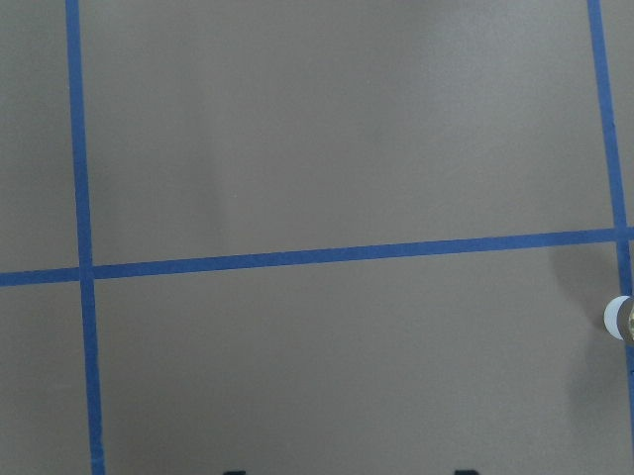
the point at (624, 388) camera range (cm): 34.5
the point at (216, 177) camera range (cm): 34.7
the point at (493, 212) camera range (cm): 34.8
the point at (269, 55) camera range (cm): 34.9
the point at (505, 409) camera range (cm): 34.4
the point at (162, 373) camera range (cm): 34.3
